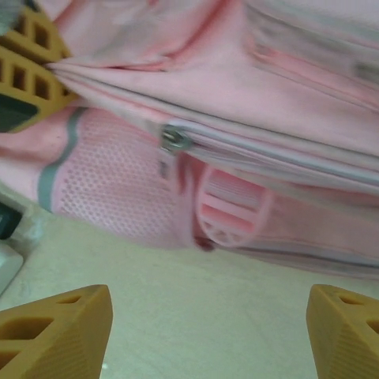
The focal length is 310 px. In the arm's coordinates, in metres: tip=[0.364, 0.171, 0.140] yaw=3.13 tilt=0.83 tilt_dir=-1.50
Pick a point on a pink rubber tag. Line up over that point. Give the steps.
Pink rubber tag: pixel (232, 208)
Where the gripper would land: (228, 303)
Gap right in the picture ≈ 0.007 m
Gap up in the picture ≈ 0.040 m
Picture right, in the arm's axes = (cos(yaw), sin(yaw)) = (cos(3.13), sin(3.13)) = (-1.000, 0.012)
Picture up, in the arm's axes = (-sin(yaw), cos(yaw)) = (-0.012, -1.000)
Move = gap right * picture right + gap up * picture up = 0.007 * (-1.000, 0.012) + 0.040 * (-0.012, -1.000) = (-0.007, -0.040) m
New position = tip + move = (0.364, 0.171) + (-0.007, -0.040) = (0.357, 0.131) m
Length of the move = sqrt((-0.007)^2 + (-0.040)^2) = 0.041 m
Lined up to begin with (within 0.02 m)? 0.041 >= 0.02, so no
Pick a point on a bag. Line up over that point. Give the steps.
Bag: pixel (327, 118)
Where the gripper would land: (228, 303)
Gap right in the picture ≈ 0.041 m
Gap up in the picture ≈ 0.059 m
Picture right, in the arm's axes = (cos(yaw), sin(yaw)) = (cos(3.13), sin(3.13)) = (-1.000, 0.012)
Picture up, in the arm's axes = (-sin(yaw), cos(yaw)) = (-0.012, -1.000)
Move = gap right * picture right + gap up * picture up = 0.041 * (-1.000, 0.012) + 0.059 * (-0.012, -1.000) = (-0.042, -0.059) m
New position = tip + move = (0.364, 0.171) + (-0.042, -0.059) = (0.322, 0.112) m
Length of the move = sqrt((-0.042)^2 + (-0.059)^2) = 0.072 m
Lined up to begin with (within 0.02 m)? 0.072 >= 0.02, so no
